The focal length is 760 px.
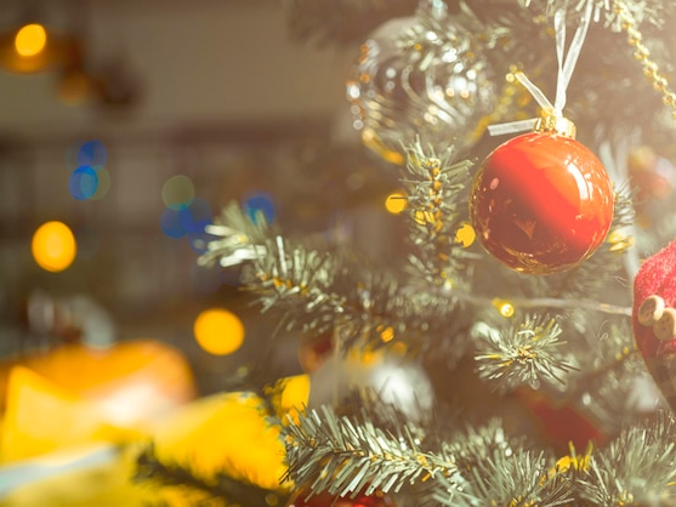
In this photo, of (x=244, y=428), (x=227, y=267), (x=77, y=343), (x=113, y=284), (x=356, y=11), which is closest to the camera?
(x=227, y=267)

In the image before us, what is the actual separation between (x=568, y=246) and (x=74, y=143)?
5.73 meters

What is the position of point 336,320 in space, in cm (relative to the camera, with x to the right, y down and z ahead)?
(0, 5, 57)

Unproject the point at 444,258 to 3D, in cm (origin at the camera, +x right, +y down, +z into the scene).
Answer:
(7, 0, 53)

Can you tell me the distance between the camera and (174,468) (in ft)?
2.23

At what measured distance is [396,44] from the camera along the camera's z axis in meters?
0.61

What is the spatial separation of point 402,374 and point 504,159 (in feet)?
1.43

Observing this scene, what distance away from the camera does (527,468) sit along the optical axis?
43 cm

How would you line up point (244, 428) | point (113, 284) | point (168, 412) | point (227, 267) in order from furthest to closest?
1. point (113, 284)
2. point (168, 412)
3. point (244, 428)
4. point (227, 267)

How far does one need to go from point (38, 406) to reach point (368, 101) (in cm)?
78

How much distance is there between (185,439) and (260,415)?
1.70 ft

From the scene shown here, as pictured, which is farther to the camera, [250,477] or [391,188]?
[391,188]

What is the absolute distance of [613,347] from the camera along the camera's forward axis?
0.57m

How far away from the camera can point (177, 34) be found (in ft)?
17.7

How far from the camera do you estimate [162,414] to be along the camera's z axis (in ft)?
5.41

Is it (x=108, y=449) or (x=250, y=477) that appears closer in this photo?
(x=250, y=477)

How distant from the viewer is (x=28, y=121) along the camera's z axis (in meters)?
5.59

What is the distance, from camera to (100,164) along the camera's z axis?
567cm

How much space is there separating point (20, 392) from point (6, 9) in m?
5.02

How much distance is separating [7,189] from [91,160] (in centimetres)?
71

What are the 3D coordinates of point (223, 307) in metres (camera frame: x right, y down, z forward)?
(-0.40, 0.19, 2.66)

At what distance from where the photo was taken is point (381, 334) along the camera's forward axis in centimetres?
59

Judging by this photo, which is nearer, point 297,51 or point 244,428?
point 244,428
